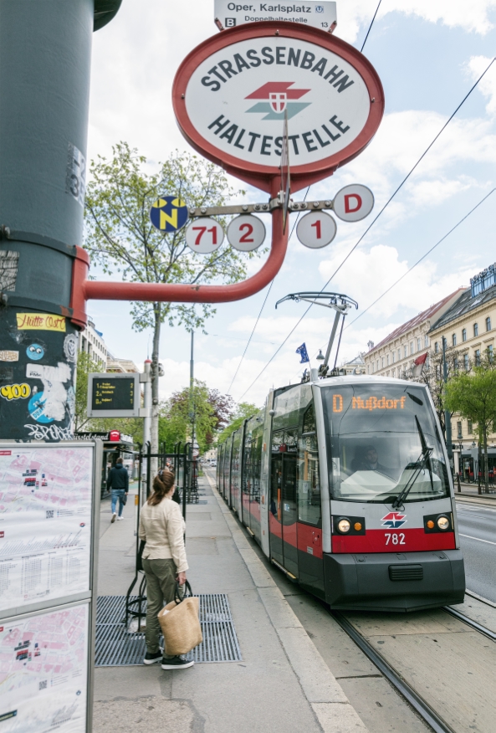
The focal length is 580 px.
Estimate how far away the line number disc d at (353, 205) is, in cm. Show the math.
Edges: (332, 203), (374, 203)
Actual span ≈ 27.3 cm
Apparent span = 374 − 332 = 42 px
Depth = focal length × actual span ÷ apparent span = 580 × 27.3 ÷ 42 = 377.0 cm
